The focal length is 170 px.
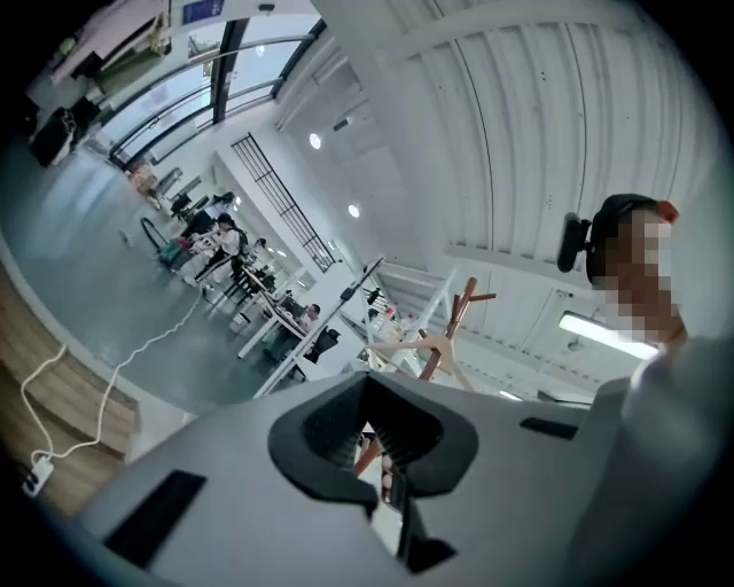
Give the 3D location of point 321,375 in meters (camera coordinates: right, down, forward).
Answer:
(-0.294, 0.540, 1.068)

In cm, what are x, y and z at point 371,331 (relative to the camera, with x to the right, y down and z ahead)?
(2.7, 20.5, 92.5)

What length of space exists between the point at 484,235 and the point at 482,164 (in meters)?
0.735

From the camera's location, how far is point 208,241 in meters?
2.095

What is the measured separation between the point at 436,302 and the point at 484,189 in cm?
123.4

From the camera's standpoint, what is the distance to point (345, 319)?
118.6cm

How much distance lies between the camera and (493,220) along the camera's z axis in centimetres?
138.4

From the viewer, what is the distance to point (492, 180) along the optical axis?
1.109 meters

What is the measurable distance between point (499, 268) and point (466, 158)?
1.130 metres

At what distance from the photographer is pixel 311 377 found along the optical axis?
0.907 m

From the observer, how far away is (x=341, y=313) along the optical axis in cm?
118.8

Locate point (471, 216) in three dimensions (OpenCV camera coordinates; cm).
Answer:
(106.7, -79.2, 149.9)

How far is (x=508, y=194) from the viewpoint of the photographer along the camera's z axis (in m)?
1.097

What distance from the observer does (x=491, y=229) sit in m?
1.466

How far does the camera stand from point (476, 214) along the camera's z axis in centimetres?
145.7
